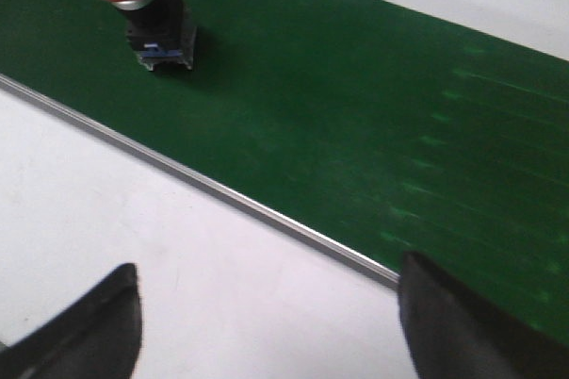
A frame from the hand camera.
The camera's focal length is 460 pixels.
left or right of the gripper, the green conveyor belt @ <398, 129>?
right
